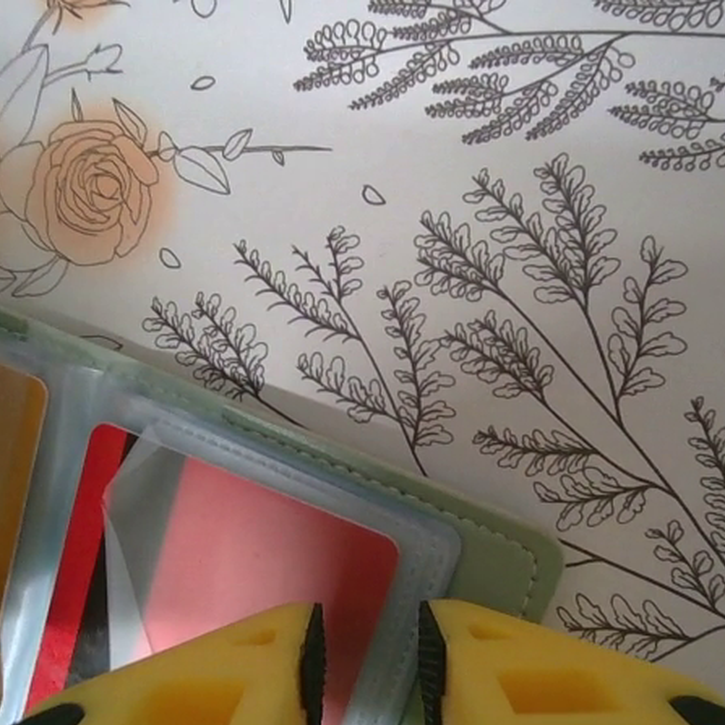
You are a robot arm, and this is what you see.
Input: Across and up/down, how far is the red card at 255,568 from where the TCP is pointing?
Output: Left 1.9 cm, then up 0.3 cm
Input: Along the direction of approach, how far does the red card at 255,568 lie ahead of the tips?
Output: About 1.1 cm
